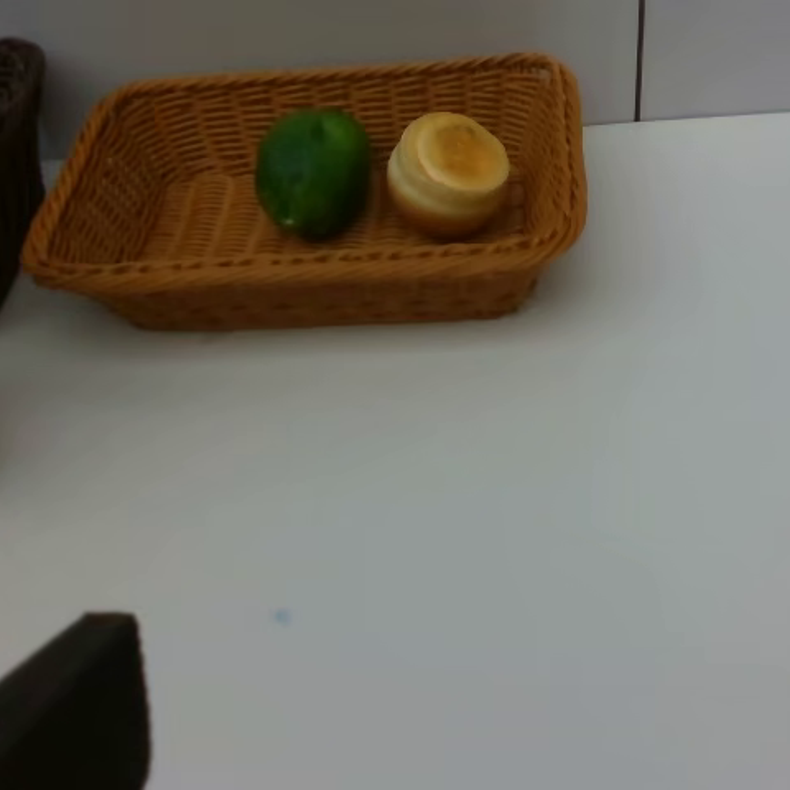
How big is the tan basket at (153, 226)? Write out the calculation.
Real span ≈ 29.2 cm
Edges: (37, 219), (585, 180)
Apparent span = √((585 - 37)² + (219 - 180)²) = 549 px
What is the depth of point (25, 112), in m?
0.57
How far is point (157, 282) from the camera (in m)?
0.49
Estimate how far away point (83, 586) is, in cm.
45.7
